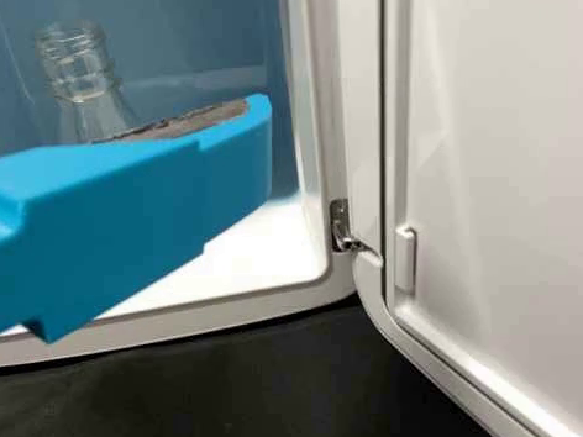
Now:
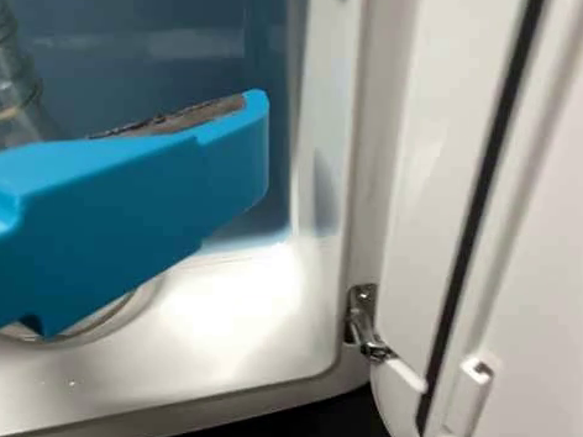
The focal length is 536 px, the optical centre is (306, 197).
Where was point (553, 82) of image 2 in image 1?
[402, 18]
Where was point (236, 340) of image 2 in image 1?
[257, 261]
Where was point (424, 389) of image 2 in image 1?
[382, 264]
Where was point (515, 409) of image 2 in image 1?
[432, 254]
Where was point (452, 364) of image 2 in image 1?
[390, 232]
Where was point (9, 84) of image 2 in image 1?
[100, 75]
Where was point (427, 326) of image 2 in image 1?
[375, 210]
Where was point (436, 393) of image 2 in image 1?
[387, 260]
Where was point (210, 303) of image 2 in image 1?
[239, 241]
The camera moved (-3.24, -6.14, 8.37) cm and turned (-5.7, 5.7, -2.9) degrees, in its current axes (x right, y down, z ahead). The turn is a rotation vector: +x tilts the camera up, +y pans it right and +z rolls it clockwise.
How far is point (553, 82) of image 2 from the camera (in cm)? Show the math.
In image 1: (402, 18)
Lens distortion: small
Corrected for the turn = (402, 18) rotated by (5.7, -5.7, 2.9) degrees = (361, -37)
Disparity in x = 361 - 553 = -192 px
Pixels from centre = 361 - 306 = 55 px
Depth = (focal length * move right - pixels from centre * move ahead) / disparity = (536 * (-3.24) - 55 * 8.37) / (-192) = (-1736.64 - 460.35) / (-192) = -2196.99 / (-192) = 11.4 cm
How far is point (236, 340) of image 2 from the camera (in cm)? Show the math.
In image 1: (257, 261)
Lens distortion: small
Corrected for the turn = (257, 261) rotated by (5.7, -5.7, 2.9) degrees = (201, 204)
Disparity in y = 204 - 340 = -136 px
Pixels from centre = 204 - 197 = 7 px
Depth = (focal length * move down - pixels from centre * move ahead) / disparity = (536 * (-6.14) - 7 * 8.37) / (-136) = (-3291.04 - 58.59) / (-136) = -3349.63 / (-136) = 24.6 cm
